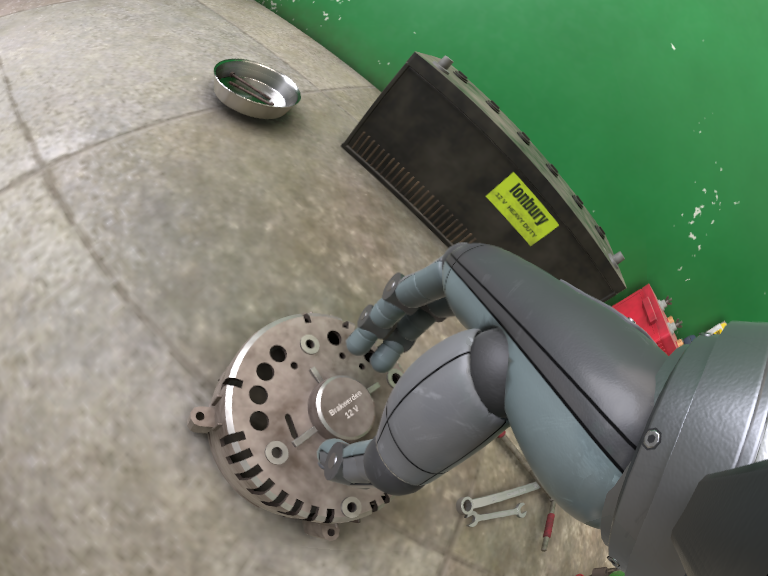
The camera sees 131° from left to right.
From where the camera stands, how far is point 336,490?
182 millimetres

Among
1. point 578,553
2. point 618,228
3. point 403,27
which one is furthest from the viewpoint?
point 618,228

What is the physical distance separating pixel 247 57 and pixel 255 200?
41.7cm

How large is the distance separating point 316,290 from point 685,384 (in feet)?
1.097

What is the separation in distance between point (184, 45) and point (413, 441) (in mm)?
709

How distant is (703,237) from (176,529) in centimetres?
119.2

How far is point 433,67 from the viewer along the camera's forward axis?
404mm

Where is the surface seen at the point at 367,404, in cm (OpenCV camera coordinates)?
(-1.1, 7.8, 21.4)

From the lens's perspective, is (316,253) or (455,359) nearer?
(455,359)

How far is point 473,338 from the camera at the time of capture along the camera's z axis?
91 mm

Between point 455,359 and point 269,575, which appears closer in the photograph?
point 455,359

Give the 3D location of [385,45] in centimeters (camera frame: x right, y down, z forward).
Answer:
(0.4, -65.2, 74.0)

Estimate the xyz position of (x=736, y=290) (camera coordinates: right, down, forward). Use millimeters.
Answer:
(1108, 8, 635)

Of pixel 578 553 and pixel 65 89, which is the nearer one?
pixel 65 89

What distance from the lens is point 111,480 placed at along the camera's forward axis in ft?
0.489

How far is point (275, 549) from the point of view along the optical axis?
192 mm

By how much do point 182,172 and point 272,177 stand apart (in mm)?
118

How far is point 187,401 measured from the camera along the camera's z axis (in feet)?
0.710

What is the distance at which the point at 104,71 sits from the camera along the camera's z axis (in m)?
0.294

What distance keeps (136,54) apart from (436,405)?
0.644 meters

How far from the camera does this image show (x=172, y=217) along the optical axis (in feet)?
0.928

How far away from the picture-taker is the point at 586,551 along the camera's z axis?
38.1cm

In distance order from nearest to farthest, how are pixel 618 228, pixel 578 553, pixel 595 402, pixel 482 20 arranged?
pixel 595 402
pixel 578 553
pixel 482 20
pixel 618 228
